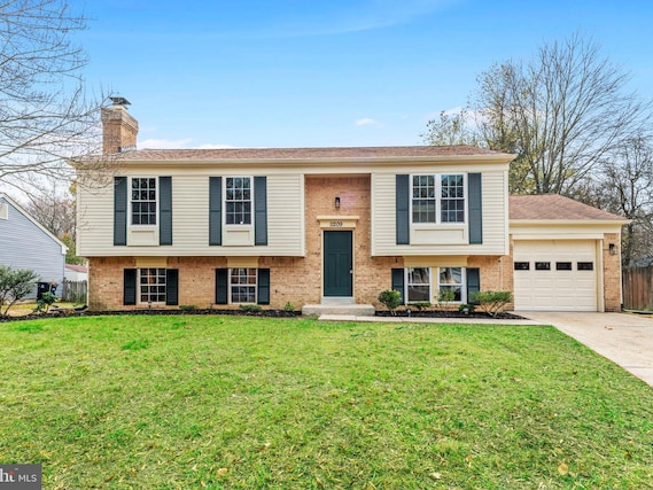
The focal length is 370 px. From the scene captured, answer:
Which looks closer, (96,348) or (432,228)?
(96,348)

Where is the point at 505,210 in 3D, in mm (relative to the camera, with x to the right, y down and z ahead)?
(5190, -999, 10553)

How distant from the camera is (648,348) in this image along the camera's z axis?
6.57m

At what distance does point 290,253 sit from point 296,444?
7703 mm

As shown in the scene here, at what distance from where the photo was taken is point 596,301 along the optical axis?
11.4 meters

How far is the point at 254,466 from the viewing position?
10.1ft

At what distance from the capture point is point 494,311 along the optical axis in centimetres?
1069

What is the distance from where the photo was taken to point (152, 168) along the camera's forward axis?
36.1 feet

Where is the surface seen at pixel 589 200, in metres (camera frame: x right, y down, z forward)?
(13.07, -2.23, 18.07)

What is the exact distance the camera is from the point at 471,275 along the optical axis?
10997 millimetres

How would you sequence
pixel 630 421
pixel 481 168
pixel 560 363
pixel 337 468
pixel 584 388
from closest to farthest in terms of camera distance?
pixel 337 468
pixel 630 421
pixel 584 388
pixel 560 363
pixel 481 168

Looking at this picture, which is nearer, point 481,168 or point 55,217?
point 55,217

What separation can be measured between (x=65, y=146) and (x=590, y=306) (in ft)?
48.0

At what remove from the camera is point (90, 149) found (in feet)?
25.3

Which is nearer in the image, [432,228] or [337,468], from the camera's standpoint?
[337,468]

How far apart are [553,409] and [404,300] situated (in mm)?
7175

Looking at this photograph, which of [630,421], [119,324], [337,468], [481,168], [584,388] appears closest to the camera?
[337,468]

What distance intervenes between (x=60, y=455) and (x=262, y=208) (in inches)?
323

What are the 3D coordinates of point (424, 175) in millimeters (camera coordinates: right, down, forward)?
(2879, -2066, 10758)

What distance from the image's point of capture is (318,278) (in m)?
11.2

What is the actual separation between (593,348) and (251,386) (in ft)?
19.5

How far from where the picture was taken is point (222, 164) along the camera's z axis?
36.0ft

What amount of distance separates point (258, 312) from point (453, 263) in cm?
593
